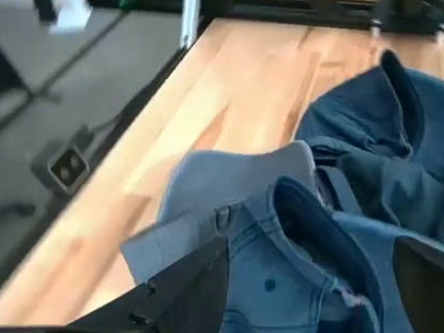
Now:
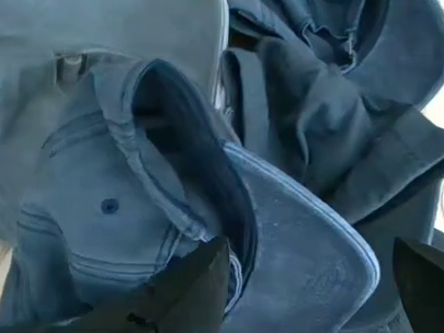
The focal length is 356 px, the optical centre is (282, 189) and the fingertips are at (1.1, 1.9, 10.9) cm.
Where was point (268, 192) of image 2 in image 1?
[372, 238]
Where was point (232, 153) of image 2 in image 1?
[339, 218]
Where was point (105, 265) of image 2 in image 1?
[276, 330]
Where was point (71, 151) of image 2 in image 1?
[241, 254]
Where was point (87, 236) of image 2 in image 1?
[259, 310]
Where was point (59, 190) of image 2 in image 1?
[237, 283]
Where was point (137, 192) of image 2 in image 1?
[284, 270]
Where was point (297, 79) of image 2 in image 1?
[371, 173]
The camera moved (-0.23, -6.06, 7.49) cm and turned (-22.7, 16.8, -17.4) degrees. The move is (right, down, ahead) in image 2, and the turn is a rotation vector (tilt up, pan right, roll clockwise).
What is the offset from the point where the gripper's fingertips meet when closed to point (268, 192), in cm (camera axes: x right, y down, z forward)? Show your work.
Match in image 1: (372, 238)
Lens distortion: small
Corrected for the turn = (372, 238) rotated by (22.7, -16.8, 17.4) degrees = (270, 105)
Disparity in y = 105 − 192 = -87 px
Pixels from centre = 105 − 189 = -84 px
Depth = (focal length × move down − pixels from centre × move ahead) ÷ disparity = (356 × (-6.06) − (-84) × 7.49) ÷ (-87) = (-2157.36 − (-629.16)) ÷ (-87) = -1528.2 ÷ (-87) = 17.6 cm
Right of the camera = (x − centre x) × depth ÷ focal length = (268 − 282) × 17.6 ÷ 356 = -0.7 cm
Down from the camera = (y − centre y) × depth ÷ focal length = (192 − 189) × 17.6 ÷ 356 = 0.1 cm
From the fingertips = (right, down, depth) − fingertips = (-0.7, 0.1, 17.6) − (1.1, 1.9, 10.9) = (-1.8, -1.8, 6.7) cm
Between the fingers? no
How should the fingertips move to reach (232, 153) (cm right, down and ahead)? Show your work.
Match in image 1: (339, 218)
Lens distortion: small
Corrected for the turn = (339, 218) rotated by (22.7, -16.8, 17.4) degrees = (245, 75)
Disparity in y = 75 − 153 = -78 px
Pixels from centre = 75 − 189 = -114 px
Depth = (focal length × move down − pixels from centre × move ahead) ÷ disparity = (356 × (-6.06) − (-114) × 7.49) ÷ (-78) = (-2157.36 − (-853.86)) ÷ (-78) = -1303.5 ÷ (-78) = 16.7 cm
Right of the camera = (x − centre x) × depth ÷ focal length = (232 − 282) × 16.7 ÷ 356 = -2.3 cm
Down from the camera = (y − centre y) × depth ÷ focal length = (153 − 189) × 16.7 ÷ 356 = -1.7 cm
From the fingertips = (right, down, depth) − fingertips = (-2.3, -1.7, 16.7) − (1.1, 1.9, 10.9) = (-3.4, -3.6, 5.8) cm
Between the fingers? no
